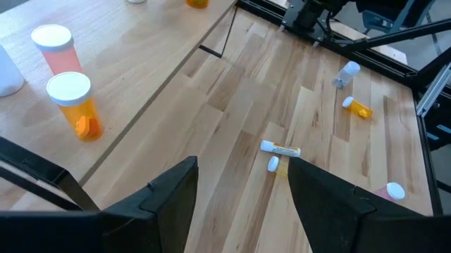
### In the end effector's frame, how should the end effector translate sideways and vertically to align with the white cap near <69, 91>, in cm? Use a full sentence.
It's 11.7 centimeters left and 2.7 centimeters up in the gripper's frame.

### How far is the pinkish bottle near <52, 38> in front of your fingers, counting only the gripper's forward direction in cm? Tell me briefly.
Still 9.0 centimeters.

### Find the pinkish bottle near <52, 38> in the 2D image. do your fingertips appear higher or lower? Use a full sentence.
In the 2D image, the fingertips appear lower than the pinkish bottle near <52, 38>.

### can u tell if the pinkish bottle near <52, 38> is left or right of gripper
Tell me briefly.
The answer is left.

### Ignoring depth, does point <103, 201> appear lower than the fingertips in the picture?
Yes.

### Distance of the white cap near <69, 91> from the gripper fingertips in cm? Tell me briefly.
13.3 centimeters in a straight line.

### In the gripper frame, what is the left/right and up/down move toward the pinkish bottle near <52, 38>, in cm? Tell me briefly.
Move the gripper 14.5 centimeters left and 6.1 centimeters up.

